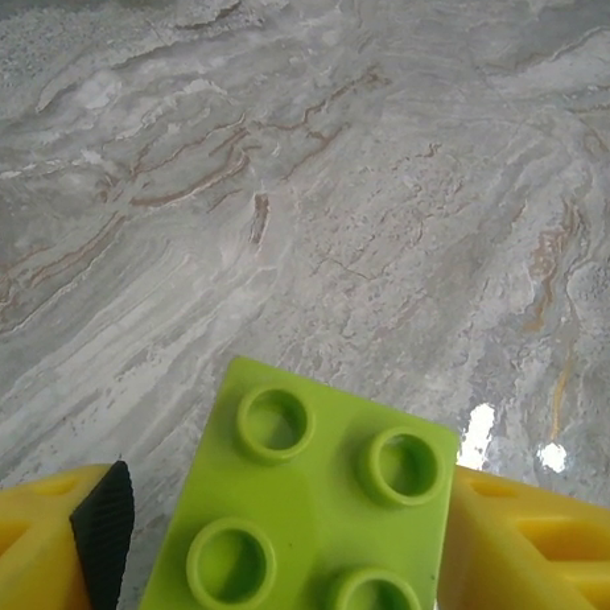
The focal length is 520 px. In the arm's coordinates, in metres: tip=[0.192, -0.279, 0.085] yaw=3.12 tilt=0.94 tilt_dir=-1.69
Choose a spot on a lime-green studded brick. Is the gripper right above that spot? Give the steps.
Lime-green studded brick: pixel (318, 508)
Where the gripper would land: (272, 492)
Offset right in the picture ≈ 0.000 m
Offset up in the picture ≈ -0.006 m
Picture right, in the arm's axes = (cos(yaw), sin(yaw)) = (cos(3.12), sin(3.12)) = (-1.000, 0.022)
Picture up, in the arm's axes = (-sin(yaw), cos(yaw)) = (-0.022, -1.000)
Move = offset right * picture right + offset up * picture up = 0.000 * (-1.000, 0.022) + (-0.006) * (-0.022, -1.000) = (0.000, 0.006) m
New position = tip + move = (0.192, -0.279) + (0.000, 0.006) = (0.192, -0.273) m
Length of the move = sqrt(0.000^2 + 0.006^2) = 0.006 m
Lined up (within 0.02 m)? 0.006 < 0.02, so yes
